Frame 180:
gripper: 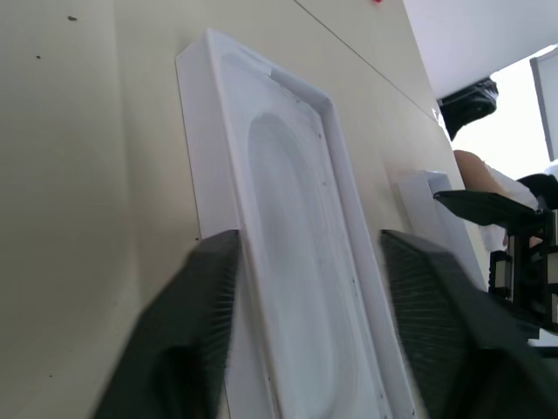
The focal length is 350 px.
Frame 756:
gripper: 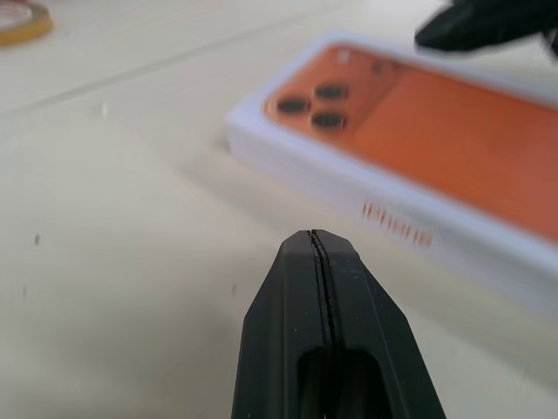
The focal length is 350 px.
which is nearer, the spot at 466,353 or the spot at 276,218 the spot at 466,353
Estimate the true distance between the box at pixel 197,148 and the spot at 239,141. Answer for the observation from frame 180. roughly 0.6 inches
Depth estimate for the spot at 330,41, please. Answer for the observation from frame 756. 7.8 inches or so.
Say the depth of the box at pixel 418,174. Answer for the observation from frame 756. The camera is 5.3 inches from the box at pixel 418,174.
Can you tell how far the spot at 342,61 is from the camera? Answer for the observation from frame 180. Estimated at 11.4 inches.
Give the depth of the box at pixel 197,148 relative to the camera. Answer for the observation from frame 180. Maybe 4.8 inches.
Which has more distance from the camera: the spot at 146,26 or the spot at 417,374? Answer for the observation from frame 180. The spot at 146,26.
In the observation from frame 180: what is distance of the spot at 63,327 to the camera Its depth is about 3.1 inches.
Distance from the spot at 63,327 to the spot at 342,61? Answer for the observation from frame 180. I'd say 11.0 inches.
